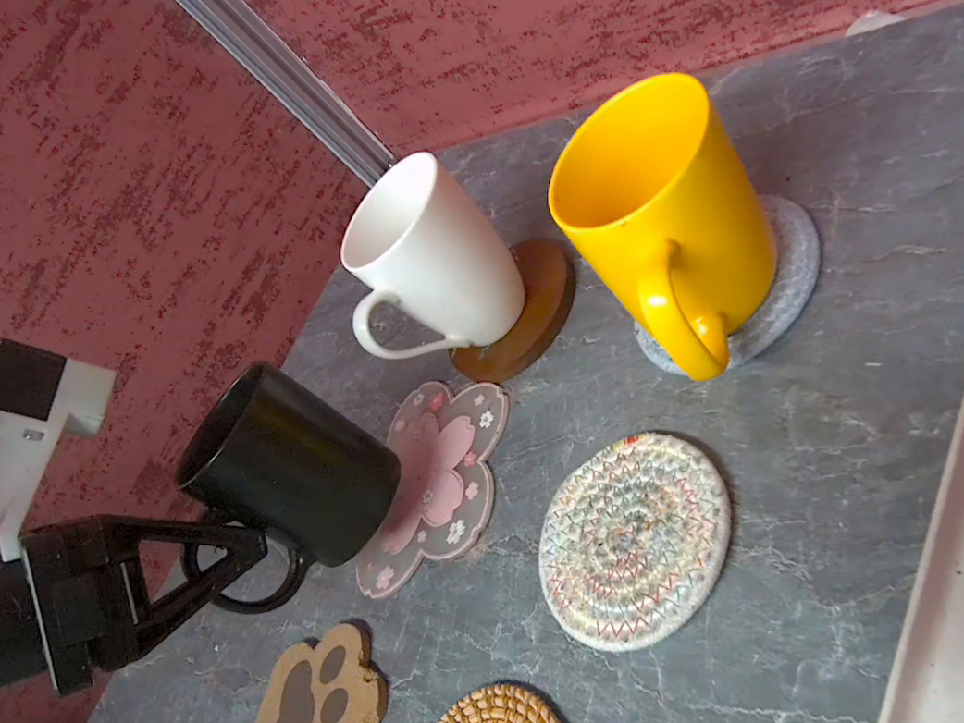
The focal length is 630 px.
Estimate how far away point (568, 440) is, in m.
0.37
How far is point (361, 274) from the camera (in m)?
0.37
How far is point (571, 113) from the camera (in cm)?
53.4
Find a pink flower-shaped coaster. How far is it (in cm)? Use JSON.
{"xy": [453, 471], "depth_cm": 41.6}
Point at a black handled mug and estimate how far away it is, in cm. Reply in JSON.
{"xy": [293, 471], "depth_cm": 34.0}
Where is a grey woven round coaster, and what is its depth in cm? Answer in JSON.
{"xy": [789, 278], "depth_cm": 31.7}
